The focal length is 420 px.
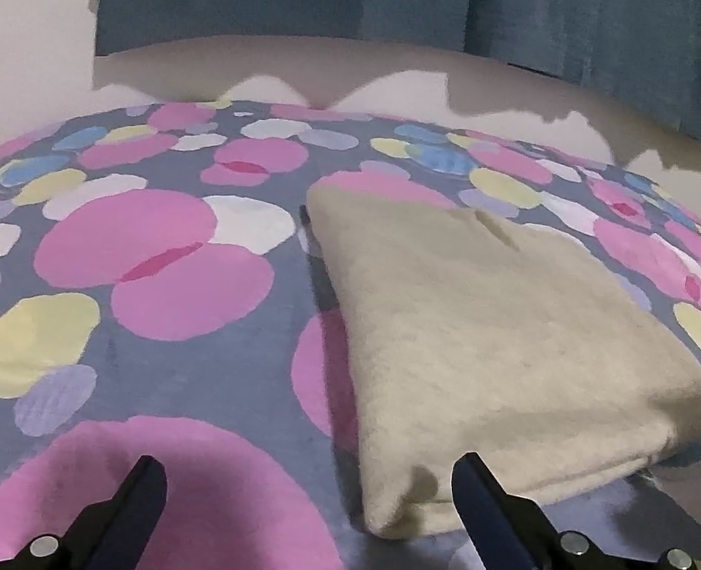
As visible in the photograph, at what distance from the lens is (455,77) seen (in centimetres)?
77.6

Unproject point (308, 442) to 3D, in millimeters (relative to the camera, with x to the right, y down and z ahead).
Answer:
(-17, 67, 165)

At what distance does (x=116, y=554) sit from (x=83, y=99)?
87.8cm

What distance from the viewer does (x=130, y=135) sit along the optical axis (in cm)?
57.4

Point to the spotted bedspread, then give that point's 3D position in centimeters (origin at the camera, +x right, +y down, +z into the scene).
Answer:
[145, 370], at (-10.6, 4.2, 19.0)

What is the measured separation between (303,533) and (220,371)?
0.315 ft

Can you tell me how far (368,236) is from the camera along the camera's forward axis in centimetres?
24.5

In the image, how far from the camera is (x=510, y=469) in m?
0.140

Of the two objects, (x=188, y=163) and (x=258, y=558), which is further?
(x=188, y=163)

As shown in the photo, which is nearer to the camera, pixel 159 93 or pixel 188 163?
pixel 188 163

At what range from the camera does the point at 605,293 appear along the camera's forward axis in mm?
260

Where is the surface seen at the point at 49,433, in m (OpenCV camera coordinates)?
(-0.140, 0.065, 0.145)

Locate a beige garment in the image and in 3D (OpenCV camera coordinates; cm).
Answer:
(495, 330), at (7.3, 2.1, 19.6)

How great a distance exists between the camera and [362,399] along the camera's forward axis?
15.3cm

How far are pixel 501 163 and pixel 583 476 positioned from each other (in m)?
0.558

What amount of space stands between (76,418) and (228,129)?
1.789ft

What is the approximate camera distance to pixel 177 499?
130mm

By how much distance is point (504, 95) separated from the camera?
2.650 feet
